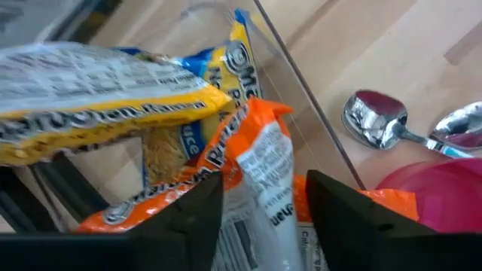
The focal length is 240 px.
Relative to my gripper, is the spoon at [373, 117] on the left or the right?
right

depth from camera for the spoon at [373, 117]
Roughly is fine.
18 cm

